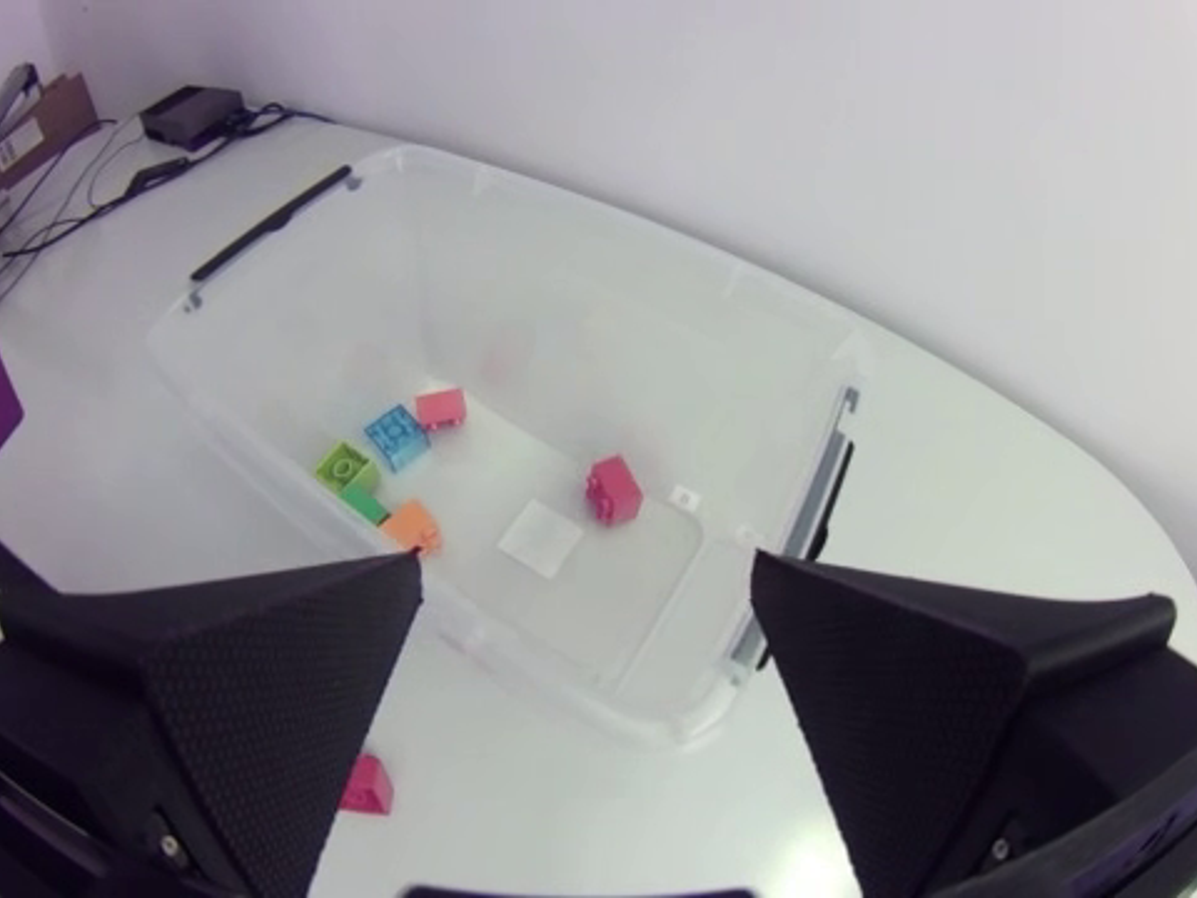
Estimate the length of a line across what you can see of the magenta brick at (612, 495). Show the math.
True size ≈ 4.0 cm
Edges: (598, 463), (624, 522)
Size in pixels = √((624 - 598)² + (522 - 463)²) = 64 px
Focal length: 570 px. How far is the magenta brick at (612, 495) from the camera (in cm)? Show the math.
Distance from the camera = focal length · true size / size in pixels = 570 · 4.0 / 64 = 35.6 cm
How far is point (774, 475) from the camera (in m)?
0.289
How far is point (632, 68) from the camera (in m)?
0.445
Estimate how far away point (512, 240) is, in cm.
28.7
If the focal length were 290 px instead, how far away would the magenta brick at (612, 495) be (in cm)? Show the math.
Distance from the camera = focal length · true size / size in pixels = 290 · 4.0 / 64 = 18.1 cm
